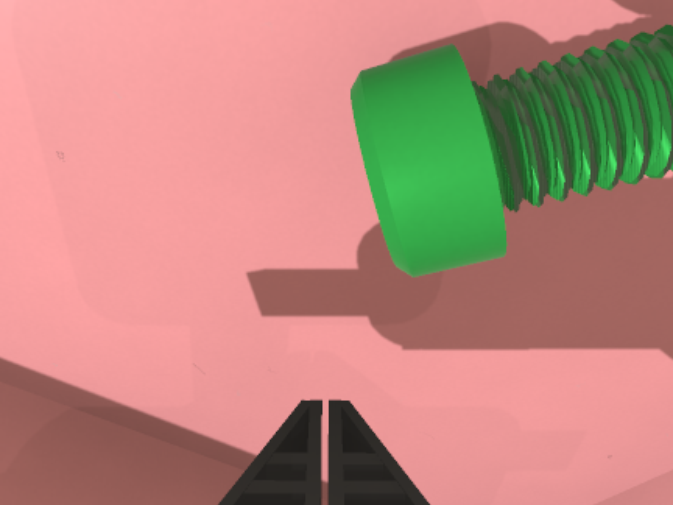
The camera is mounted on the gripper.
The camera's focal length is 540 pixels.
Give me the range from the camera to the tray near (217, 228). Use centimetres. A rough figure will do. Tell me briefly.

The range from the camera to the tray near (217, 228) is 8 cm.

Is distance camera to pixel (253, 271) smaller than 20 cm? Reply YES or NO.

YES.

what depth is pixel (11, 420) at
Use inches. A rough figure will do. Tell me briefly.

Looking through the camera, pixel (11, 420) is about 4 in away.

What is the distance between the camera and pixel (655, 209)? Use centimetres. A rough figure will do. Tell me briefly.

The distance between the lens and pixel (655, 209) is 8 cm.

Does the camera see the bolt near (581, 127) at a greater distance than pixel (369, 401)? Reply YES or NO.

NO.

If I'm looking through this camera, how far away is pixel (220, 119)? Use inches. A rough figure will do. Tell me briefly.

Relative to the camera, pixel (220, 119) sits at a depth of 3 in.

